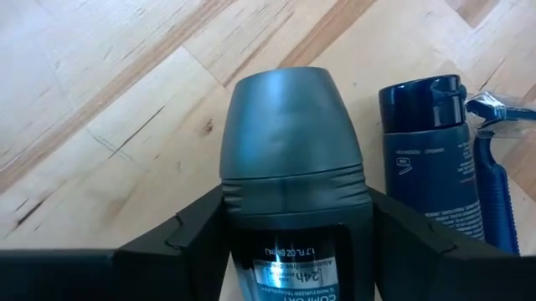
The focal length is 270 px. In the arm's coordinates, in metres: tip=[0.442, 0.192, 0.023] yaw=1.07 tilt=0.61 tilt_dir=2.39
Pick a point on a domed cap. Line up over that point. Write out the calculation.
Domed cap: at (290, 125)
Where the gripper would land: (294, 199)
Gap right in the image ≈ -0.010 m
Gap up in the image ≈ 0.018 m
Image right, in the arm's axes = (cos(yaw), sin(yaw)) = (cos(1.07), sin(1.07)) = (0.480, 0.877)
Image up, in the arm's axes = (-sin(yaw), cos(yaw)) = (-0.877, 0.480)
Move = gap right * image right + gap up * image up = -0.010 * (0.480, 0.877) + 0.018 * (-0.877, 0.480) = (-0.021, 0.000) m
Target = tip + move = (0.442, 0.192) + (-0.021, 0.000) = (0.421, 0.192) m
Length of the move = sqrt((-0.021)^2 + 0.000^2) = 0.021 m
Lined up already (within 0.02 m)? 0.021 >= 0.02, so no
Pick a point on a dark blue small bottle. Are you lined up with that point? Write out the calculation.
Dark blue small bottle: at (427, 155)
Where the gripper would land: (294, 199)
Gap right in the image ≈ 0.040 m
Gap up in the image ≈ 0.014 m
Image right, in the arm's axes = (cos(yaw), sin(yaw)) = (cos(1.07), sin(1.07)) = (0.480, 0.877)
Image up, in the arm's axes = (-sin(yaw), cos(yaw)) = (-0.877, 0.480)
Move = gap right * image right + gap up * image up = 0.040 * (0.480, 0.877) + 0.014 * (-0.877, 0.480) = (0.007, 0.042) m
Target = tip + move = (0.442, 0.192) + (0.007, 0.042) = (0.449, 0.234) m
Length of the move = sqrt(0.007^2 + 0.042^2) = 0.043 m
Lined up (within 0.02 m)? 0.043 >= 0.02, so no
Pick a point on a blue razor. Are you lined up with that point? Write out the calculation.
Blue razor: at (494, 181)
Where the gripper would land: (294, 199)
Gap right in the image ≈ 0.085 m
Gap up in the image ≈ 0.008 m
Image right, in the arm's axes = (cos(yaw), sin(yaw)) = (cos(1.07), sin(1.07)) = (0.480, 0.877)
Image up, in the arm's axes = (-sin(yaw), cos(yaw)) = (-0.877, 0.480)
Move = gap right * image right + gap up * image up = 0.085 * (0.480, 0.877) + 0.008 * (-0.877, 0.480) = (0.034, 0.078) m
Target = tip + move = (0.442, 0.192) + (0.034, 0.078) = (0.476, 0.270) m
Length of the move = sqrt(0.034^2 + 0.078^2) = 0.085 m
Lined up (within 0.02 m)? 0.085 >= 0.02, so no
